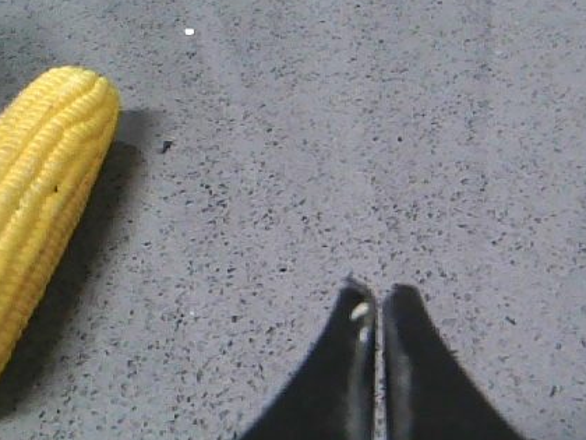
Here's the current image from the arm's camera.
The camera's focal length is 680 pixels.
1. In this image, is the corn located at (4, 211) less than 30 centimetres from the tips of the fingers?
yes
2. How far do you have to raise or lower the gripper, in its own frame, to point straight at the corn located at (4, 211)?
3.6 centimetres down
